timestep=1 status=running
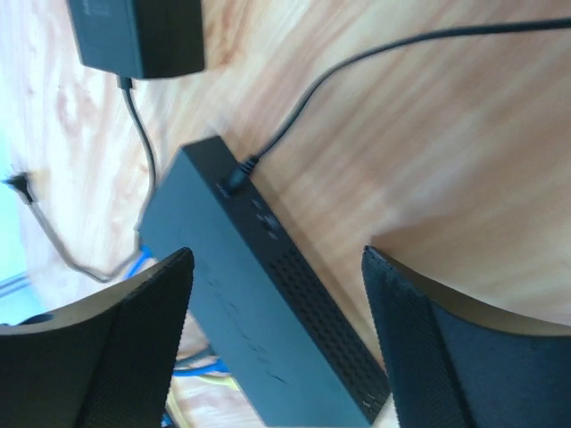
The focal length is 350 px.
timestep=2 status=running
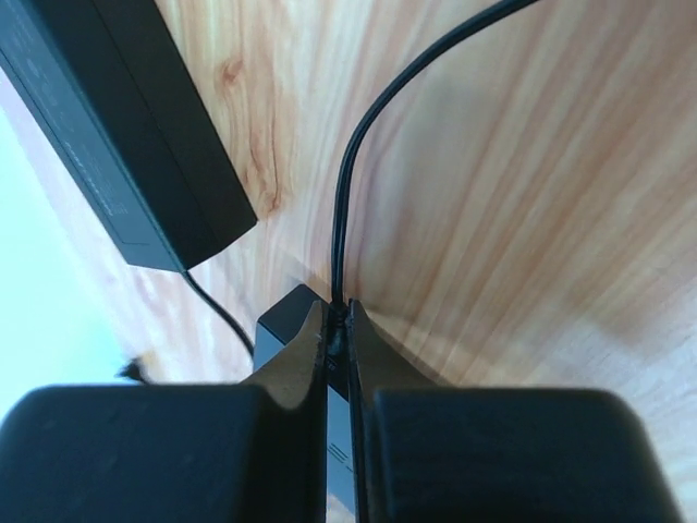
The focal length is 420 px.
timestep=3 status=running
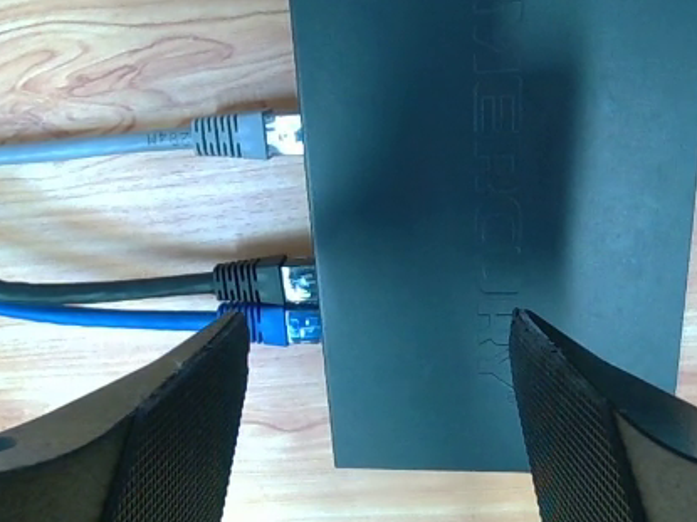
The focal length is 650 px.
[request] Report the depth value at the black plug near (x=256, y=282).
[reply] 194 mm.
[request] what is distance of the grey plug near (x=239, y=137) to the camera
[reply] 179 mm.
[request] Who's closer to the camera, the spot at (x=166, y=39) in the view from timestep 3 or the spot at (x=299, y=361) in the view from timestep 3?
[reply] The spot at (x=166, y=39) in the view from timestep 3.
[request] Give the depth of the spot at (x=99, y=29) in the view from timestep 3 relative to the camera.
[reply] 190 mm.
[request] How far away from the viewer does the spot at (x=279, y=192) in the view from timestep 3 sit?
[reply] 200 mm.
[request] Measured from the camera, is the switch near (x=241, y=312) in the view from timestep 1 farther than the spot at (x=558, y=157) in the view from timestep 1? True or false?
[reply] True.
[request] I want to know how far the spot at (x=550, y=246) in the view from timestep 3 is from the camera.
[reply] 167 mm.
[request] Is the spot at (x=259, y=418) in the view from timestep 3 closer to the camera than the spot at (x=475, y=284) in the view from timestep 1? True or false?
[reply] False.
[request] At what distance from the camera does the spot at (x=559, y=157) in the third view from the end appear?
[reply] 94 mm.
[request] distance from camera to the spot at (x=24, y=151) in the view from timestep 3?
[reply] 206 mm.
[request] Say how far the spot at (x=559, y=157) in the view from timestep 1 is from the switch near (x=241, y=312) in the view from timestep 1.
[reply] 153 mm.
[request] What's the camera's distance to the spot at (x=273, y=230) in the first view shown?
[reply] 172 mm.
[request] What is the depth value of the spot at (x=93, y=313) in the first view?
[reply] 80 mm.
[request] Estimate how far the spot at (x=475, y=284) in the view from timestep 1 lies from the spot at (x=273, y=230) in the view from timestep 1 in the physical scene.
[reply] 90 mm.
